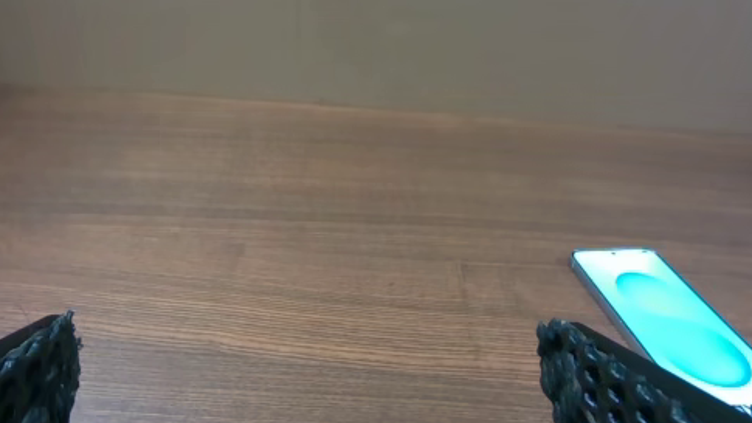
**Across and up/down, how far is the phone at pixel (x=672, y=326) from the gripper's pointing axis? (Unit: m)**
right: 0.229 and down: 0.164

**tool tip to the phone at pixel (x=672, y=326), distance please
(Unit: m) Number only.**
0.331

